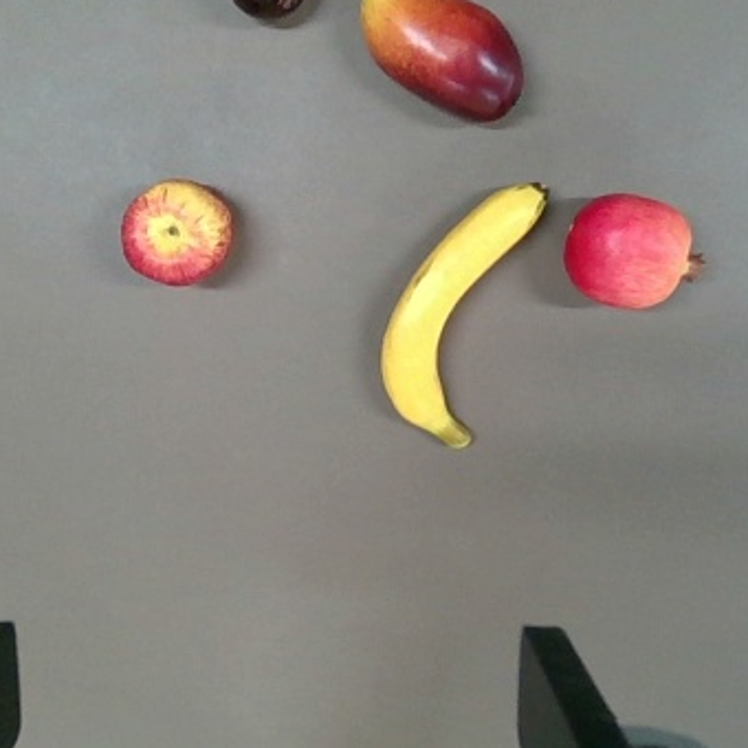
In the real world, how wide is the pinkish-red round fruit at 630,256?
Maybe 8.8 cm.
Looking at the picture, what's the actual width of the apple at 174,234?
Just about 7.2 cm.
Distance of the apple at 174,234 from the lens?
Approximately 55.9 cm.
